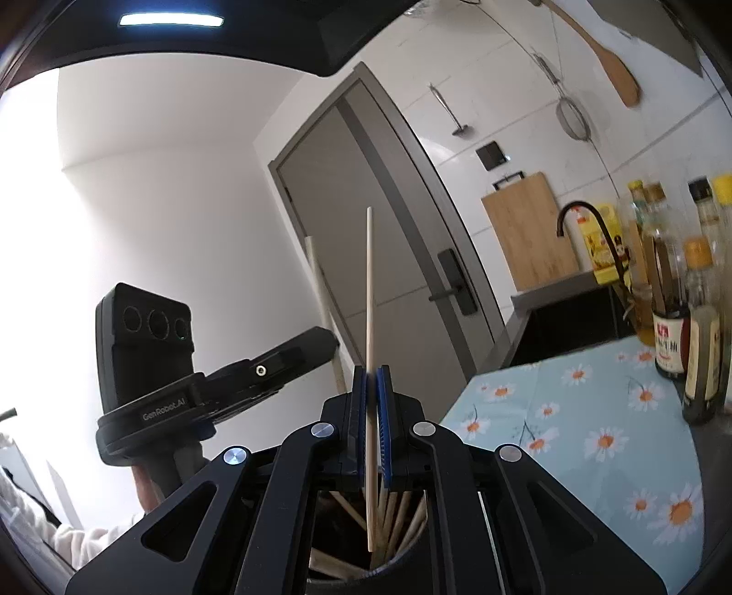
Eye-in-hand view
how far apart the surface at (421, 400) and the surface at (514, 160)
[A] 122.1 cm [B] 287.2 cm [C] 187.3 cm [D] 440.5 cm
[A] 122.1 cm

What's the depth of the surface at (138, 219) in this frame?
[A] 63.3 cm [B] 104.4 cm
[B] 104.4 cm

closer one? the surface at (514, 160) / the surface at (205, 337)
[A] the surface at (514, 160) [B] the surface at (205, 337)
[A] the surface at (514, 160)

